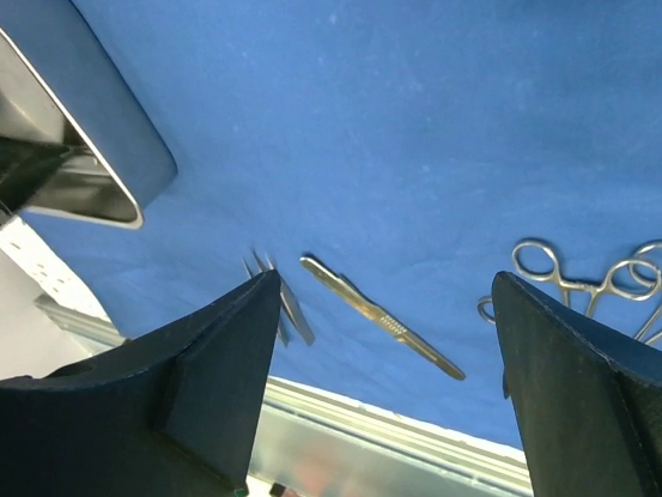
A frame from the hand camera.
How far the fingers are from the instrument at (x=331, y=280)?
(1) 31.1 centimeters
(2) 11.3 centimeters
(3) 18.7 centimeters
3

